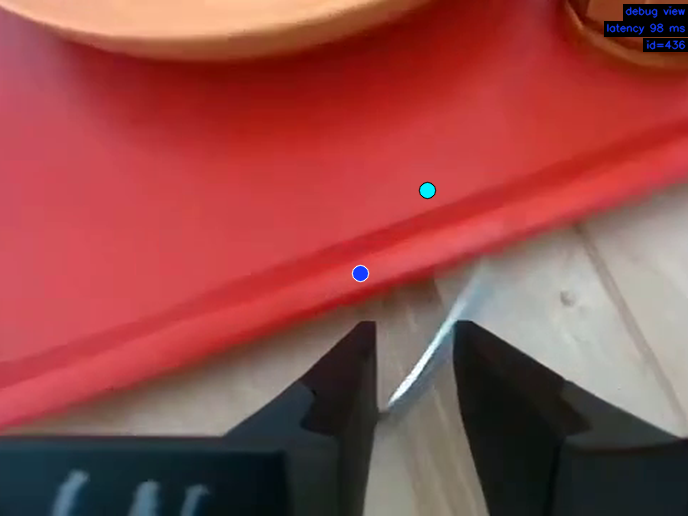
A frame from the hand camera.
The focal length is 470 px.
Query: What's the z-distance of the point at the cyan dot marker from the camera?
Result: 5.1 inches
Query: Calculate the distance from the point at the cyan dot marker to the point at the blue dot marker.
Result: 1.5 inches
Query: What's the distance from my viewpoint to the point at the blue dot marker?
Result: 4.2 inches
